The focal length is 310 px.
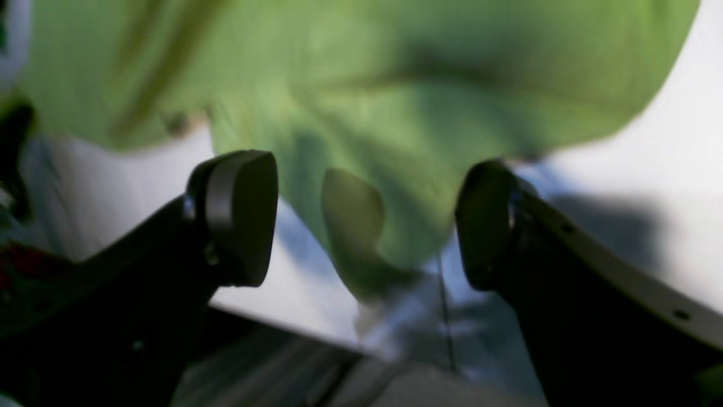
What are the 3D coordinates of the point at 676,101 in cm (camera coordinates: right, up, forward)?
(7.5, 2.4, 7.3)

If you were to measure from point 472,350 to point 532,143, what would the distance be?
0.085 metres

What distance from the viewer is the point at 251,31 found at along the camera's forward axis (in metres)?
0.137

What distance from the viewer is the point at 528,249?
7.1cm

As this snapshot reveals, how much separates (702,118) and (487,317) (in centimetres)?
8.5

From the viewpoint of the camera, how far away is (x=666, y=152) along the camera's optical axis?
76 mm

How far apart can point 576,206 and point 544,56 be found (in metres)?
0.044

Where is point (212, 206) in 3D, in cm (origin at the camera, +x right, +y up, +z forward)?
(-3.6, -0.1, 7.4)

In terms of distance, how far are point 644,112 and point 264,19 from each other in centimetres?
13.6

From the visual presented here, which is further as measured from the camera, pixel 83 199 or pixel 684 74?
pixel 83 199

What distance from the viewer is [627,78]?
0.077 metres

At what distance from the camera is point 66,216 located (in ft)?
1.209

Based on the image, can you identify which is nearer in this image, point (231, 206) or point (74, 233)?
point (231, 206)

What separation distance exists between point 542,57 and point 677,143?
0.039 metres

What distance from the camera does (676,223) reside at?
0.257 feet

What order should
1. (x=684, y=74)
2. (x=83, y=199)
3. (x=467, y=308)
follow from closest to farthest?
(x=684, y=74) < (x=467, y=308) < (x=83, y=199)

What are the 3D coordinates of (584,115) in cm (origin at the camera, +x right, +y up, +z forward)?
(6.1, 2.4, 8.4)

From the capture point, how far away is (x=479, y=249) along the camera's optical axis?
0.085 meters

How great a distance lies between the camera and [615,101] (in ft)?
0.262

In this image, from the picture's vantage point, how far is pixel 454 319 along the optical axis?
12.6 centimetres

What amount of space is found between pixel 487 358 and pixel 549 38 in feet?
0.371

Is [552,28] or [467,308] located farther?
[467,308]

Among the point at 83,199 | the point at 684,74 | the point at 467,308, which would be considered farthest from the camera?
the point at 83,199
